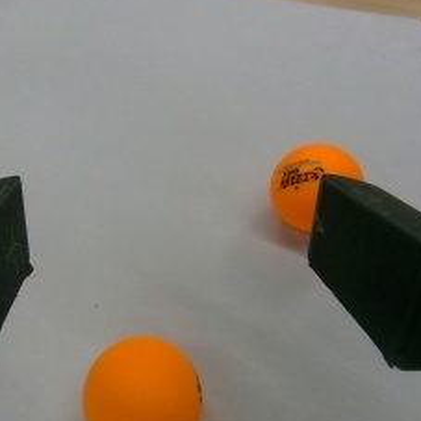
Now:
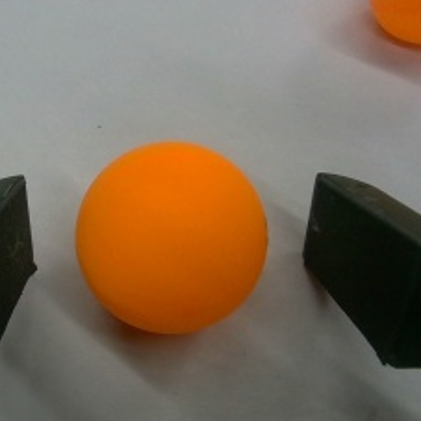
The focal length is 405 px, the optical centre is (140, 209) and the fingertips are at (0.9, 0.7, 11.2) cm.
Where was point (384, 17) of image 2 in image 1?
[285, 214]
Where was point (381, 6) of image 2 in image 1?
[282, 206]
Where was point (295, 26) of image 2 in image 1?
[229, 219]
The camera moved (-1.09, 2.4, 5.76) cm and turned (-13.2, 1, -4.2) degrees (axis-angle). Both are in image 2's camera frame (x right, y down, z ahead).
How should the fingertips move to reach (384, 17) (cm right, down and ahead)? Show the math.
Same point in image 1: (285, 214)
Lens distortion: small
Corrected for the turn = (285, 214) rotated by (13.2, -1, 4.2) degrees = (283, 130)
Disparity in y = 130 − 17 = 113 px
Pixels from centre = 130 − 209 = -79 px
Depth = (focal length × move down − pixels from centre × move ahead) / disparity = (405 × 2.4 − (-79) × 5.76) / 113 = (972 − (-455.04)) / 113 = 1427.04 / 113 = 12.6 cm
Right of the camera ≈ 7.7 cm
Down from the camera ≈ -6.1 cm
Offset = (right, down, depth) − fingertips = (7.7, -6.1, 12.6) − (0.9, 0.7, 11.2) = (6.8, -6.8, 1.4) cm
Between the fingers? no
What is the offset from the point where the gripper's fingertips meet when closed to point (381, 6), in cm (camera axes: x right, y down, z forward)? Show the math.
Same point in image 1: (282, 206)
Lens distortion: small
Corrected for the turn = (282, 206) rotated by (13.2, -1, 4.2) degrees = (281, 122)
Disparity in y = 122 − 6 = 116 px
Pixels from centre = 122 − 209 = -87 px
Depth = (focal length × move down − pixels from centre × move ahead) / disparity = (405 × 2.4 − (-87) × 5.76) / 116 = (972 − (-501.12)) / 116 = 1473.12 / 116 = 12.7 cm
Right of the camera = (x − centre x) × depth / focal length = (381 − 140) × 12.7 / 405 = 7.6 cm
Down from the camera = (y − centre y) × depth / focal length = (6 − 209) × 12.7 / 405 = -6.4 cm
Offset = (right, down, depth) − fingertips = (7.6, -6.4, 12.7) − (0.9, 0.7, 11.2) = (6.7, -7.1, 1.5) cm
Between the fingers? no
